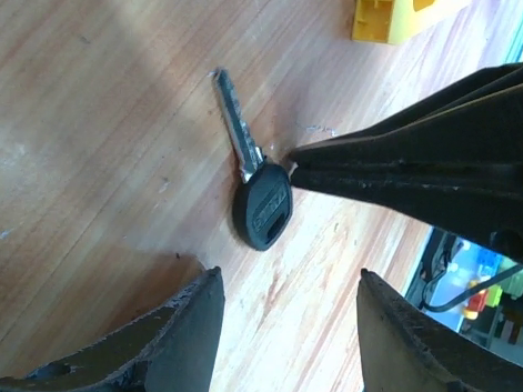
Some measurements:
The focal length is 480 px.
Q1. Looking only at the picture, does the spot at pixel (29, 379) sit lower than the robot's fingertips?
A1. yes

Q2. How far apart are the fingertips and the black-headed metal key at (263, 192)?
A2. 1.1 inches

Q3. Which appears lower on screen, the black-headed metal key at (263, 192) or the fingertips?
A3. the fingertips

